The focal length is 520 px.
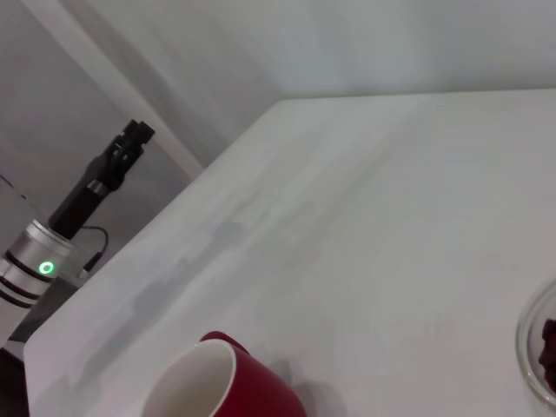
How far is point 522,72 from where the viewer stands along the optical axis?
1.622ft

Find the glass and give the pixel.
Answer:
(540, 354)

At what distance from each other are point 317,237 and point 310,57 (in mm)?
310

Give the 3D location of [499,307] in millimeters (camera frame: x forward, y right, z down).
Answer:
(332, 134, 61)

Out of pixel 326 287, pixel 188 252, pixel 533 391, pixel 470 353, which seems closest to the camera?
pixel 533 391

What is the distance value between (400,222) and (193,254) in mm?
306

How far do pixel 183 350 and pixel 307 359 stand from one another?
16.6 centimetres

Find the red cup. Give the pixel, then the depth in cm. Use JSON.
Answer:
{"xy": [219, 384], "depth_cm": 36.7}

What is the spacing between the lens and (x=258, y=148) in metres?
0.797

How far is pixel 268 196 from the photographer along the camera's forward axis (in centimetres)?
65.6

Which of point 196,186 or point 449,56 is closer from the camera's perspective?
point 449,56

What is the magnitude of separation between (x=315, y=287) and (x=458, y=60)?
280 millimetres

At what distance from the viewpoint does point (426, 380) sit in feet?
1.070

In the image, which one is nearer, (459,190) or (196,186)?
(459,190)

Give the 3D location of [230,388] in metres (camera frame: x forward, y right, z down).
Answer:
(0.307, -0.031, 0.104)

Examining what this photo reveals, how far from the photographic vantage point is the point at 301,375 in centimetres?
39.5

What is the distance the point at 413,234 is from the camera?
0.434m

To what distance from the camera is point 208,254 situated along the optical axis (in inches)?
25.17

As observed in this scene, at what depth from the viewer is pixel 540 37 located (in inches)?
17.88
